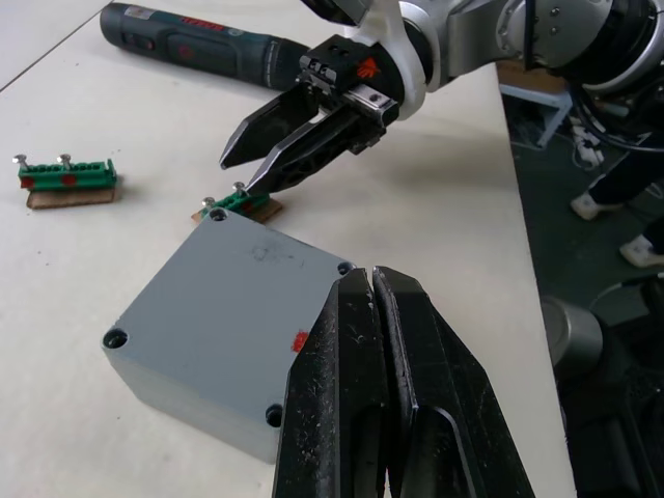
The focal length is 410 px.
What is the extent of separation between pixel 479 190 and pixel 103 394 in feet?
0.909

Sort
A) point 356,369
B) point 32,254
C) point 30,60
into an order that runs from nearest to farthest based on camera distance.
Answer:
point 356,369 → point 32,254 → point 30,60

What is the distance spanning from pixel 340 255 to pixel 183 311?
117mm

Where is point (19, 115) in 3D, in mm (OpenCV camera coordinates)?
(-215, -90, 276)

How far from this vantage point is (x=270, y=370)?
0.463ft

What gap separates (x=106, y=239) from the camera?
23.1 centimetres

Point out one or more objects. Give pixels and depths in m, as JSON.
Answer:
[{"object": "green connector", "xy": [241, 203], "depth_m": 0.240}, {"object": "box", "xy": [219, 316], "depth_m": 0.150}]

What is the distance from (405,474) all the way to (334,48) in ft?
0.720

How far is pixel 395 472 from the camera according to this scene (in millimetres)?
63

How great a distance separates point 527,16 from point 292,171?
6.49 inches

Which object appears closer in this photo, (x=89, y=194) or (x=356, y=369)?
(x=356, y=369)

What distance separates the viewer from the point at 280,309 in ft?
0.514

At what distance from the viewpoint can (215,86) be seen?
1.095 feet

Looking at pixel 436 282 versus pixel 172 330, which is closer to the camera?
pixel 172 330

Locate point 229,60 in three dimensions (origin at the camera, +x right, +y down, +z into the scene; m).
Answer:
(-0.081, -0.148, 0.321)

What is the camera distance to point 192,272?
0.523 feet

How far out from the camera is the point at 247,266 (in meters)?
0.167

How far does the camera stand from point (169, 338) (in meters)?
0.141
